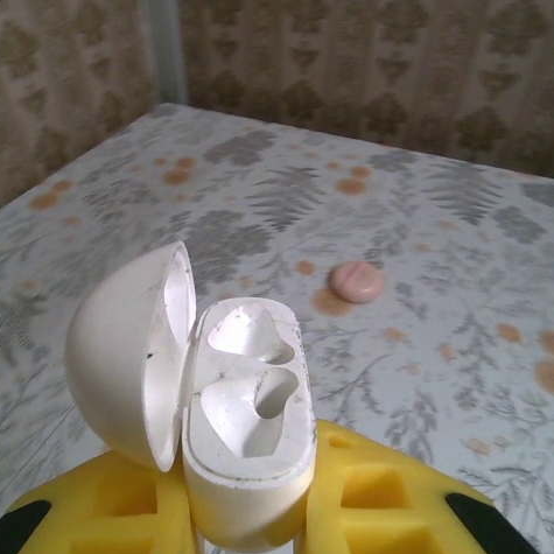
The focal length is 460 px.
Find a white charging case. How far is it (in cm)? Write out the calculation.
Pixel: (160, 378)
Edges: (100, 283), (309, 482)
Span in the image = sqrt((309 - 100)^2 + (482 - 283)^2) = 289 px
True span ≈ 4.4 cm
Depth = focal length * true span / span in the image = 460 * 4.4 / 289 = 7.0 cm
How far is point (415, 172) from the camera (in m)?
0.627
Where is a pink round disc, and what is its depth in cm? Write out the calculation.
Pixel: (357, 280)
Edges: (330, 282), (384, 282)
Span in the image = 384 - 330 = 54 px
True span ≈ 5.2 cm
Depth = focal length * true span / span in the image = 460 * 5.2 / 54 = 44.3 cm
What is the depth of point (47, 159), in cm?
66.5
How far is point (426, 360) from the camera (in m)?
0.397
